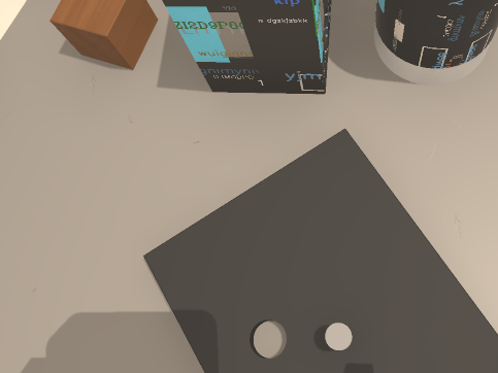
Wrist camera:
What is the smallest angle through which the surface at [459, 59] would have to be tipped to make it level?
90°
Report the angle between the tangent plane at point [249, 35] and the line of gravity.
0°
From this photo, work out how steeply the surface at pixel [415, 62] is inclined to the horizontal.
89°
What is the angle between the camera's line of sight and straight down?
20°
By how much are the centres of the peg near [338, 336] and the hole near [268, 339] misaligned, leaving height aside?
3 cm
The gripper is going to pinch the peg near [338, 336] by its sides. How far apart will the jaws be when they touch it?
1 cm
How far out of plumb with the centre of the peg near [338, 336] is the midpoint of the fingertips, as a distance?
2 cm
